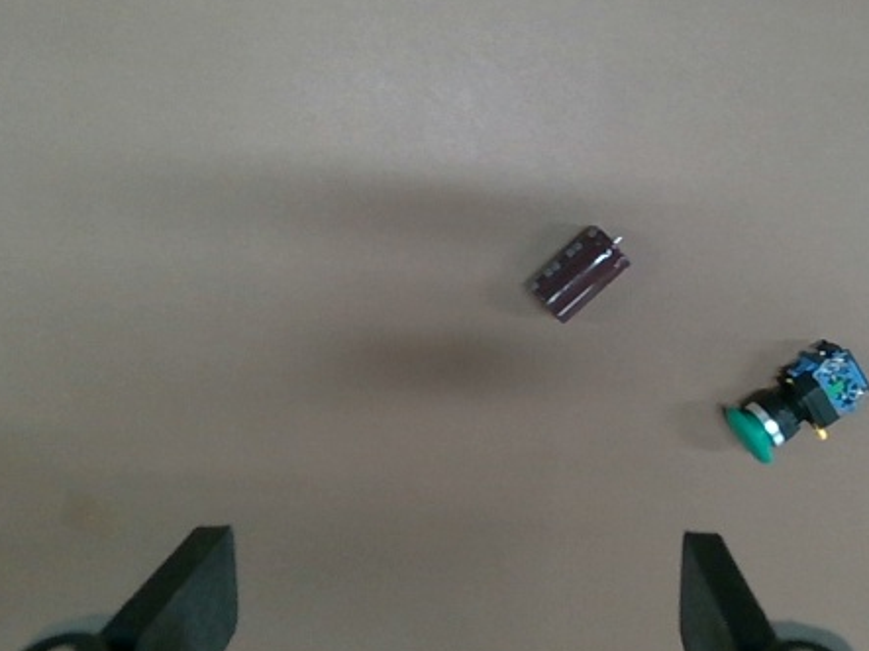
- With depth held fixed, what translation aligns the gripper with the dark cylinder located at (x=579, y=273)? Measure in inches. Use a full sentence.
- To line the gripper up with the dark cylinder located at (x=579, y=273), it should move 1.9 inches to the right and 1.1 inches up.
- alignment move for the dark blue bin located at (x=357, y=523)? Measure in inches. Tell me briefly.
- I can't spot any dark blue bin.
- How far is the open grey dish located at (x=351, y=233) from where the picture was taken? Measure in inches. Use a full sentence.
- I don't see the open grey dish anywhere in the frame.
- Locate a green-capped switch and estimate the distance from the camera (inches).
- (x=799, y=404), 17.5 inches
